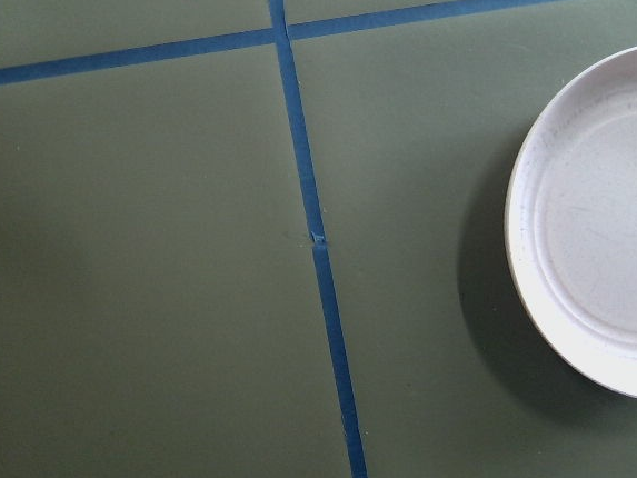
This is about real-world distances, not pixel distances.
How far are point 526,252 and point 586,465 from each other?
0.155 metres

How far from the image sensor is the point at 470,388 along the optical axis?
34.5 cm

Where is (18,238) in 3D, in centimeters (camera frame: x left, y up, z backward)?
(18.6, 0.0, -32.3)

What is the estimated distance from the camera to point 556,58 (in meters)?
0.344

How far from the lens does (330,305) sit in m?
0.337

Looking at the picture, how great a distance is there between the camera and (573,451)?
351mm

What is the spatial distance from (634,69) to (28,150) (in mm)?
385

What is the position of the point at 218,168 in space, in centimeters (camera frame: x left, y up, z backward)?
(6.4, 4.5, -33.0)

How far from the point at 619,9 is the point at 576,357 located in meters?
0.235

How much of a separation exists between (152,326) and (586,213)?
291mm

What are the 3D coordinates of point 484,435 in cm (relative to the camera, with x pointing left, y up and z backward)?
(-11.1, -13.1, -34.6)

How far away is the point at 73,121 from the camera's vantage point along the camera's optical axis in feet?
1.060

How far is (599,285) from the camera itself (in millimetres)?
340

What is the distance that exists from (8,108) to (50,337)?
14.5 centimetres

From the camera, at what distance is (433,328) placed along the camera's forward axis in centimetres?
34.2

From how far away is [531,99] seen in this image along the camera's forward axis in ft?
1.128

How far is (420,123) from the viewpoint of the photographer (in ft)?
1.109

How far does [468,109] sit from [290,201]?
0.133 meters
